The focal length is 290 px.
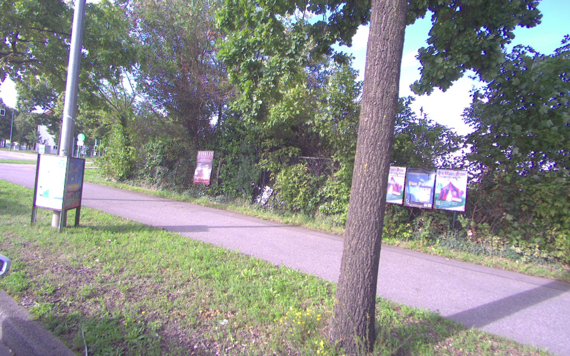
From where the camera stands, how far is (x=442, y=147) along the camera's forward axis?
6889mm

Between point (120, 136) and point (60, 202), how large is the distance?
8665 mm

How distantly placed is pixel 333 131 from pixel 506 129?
12.2 feet

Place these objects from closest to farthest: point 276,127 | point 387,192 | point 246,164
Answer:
point 387,192 → point 276,127 → point 246,164

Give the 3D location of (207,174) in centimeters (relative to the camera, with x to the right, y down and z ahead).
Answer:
(-284, -40, 1052)

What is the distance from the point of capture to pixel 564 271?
5.40m

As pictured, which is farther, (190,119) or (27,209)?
(190,119)

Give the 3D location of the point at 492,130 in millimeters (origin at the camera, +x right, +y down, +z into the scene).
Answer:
(4615, -1190, 6550)

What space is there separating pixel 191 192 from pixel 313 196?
4.92 meters

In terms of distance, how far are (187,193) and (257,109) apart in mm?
7114

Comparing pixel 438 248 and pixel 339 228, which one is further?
pixel 339 228

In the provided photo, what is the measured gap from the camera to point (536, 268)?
18.2ft

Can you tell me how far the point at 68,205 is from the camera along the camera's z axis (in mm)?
5054

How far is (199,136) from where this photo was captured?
12.3 metres

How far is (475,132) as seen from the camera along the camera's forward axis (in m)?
7.32

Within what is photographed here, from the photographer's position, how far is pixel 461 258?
5.92 meters

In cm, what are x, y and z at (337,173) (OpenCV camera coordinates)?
(154, -36, 873)

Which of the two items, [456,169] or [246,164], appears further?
[246,164]

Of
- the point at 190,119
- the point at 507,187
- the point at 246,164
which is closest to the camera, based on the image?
the point at 507,187

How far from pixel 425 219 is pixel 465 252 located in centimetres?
99

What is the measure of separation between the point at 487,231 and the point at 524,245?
2.11 ft

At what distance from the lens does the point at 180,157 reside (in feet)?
36.6

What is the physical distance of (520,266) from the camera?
5678 millimetres
